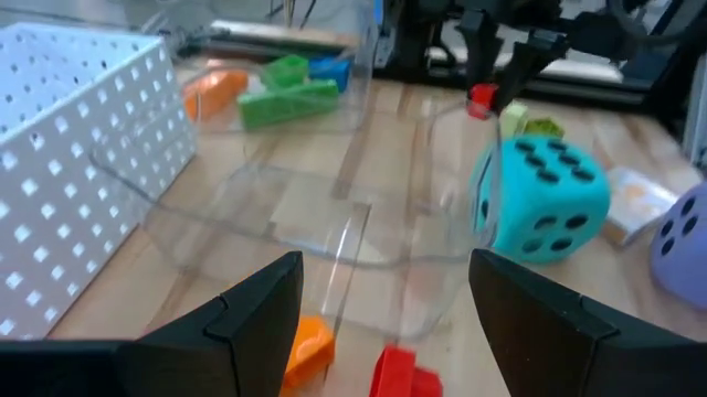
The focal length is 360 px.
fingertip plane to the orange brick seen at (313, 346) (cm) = 7.5
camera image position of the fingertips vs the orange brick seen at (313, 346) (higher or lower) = higher
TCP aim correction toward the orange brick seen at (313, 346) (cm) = 3.6 left, 10.0 down
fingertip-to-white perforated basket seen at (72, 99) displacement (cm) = 20.1 left, 3.9 up, 14.9 forward
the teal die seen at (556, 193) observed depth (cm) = 25.6
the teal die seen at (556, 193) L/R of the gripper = right
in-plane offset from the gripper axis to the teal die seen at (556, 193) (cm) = 13.3 right, 2.6 down
